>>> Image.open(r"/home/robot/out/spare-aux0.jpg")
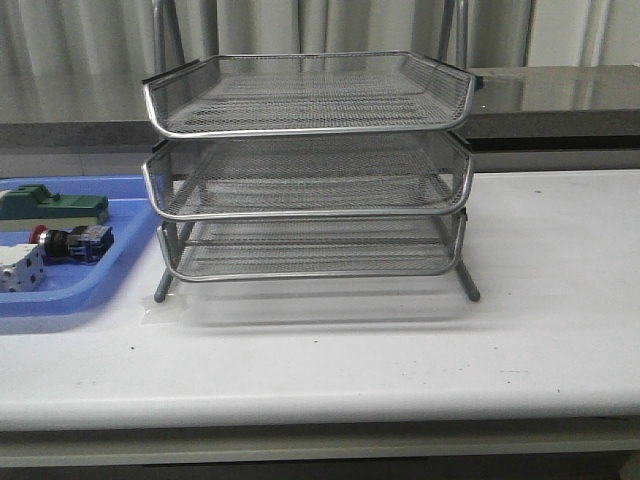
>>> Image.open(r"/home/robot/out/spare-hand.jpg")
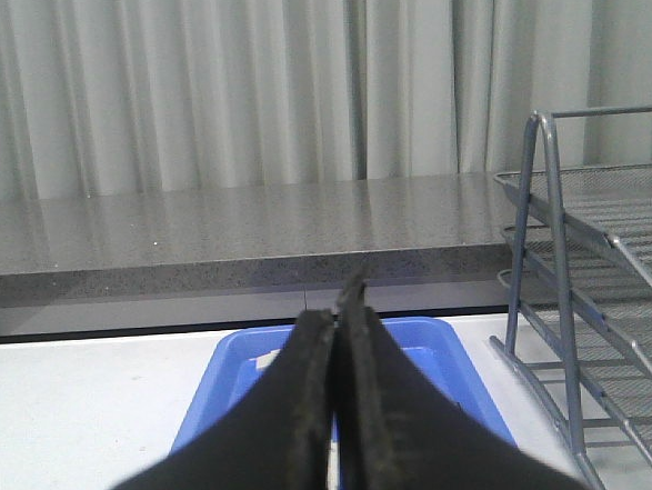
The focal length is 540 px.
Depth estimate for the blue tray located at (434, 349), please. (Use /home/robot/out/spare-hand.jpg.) 60.6 cm.
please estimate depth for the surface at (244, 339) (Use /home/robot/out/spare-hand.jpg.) 63.1 cm.
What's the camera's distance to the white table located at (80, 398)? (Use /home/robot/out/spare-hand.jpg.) 58.0 cm.
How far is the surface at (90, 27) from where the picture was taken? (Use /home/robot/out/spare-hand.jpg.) 115.0 cm.
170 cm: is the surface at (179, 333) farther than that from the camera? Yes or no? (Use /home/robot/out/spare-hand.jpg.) No.
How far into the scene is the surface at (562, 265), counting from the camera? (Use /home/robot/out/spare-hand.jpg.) 41.3 cm.
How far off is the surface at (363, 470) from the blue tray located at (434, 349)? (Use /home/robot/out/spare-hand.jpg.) 55.5 cm.
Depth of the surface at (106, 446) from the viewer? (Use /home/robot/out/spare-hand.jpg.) 50.1 cm.
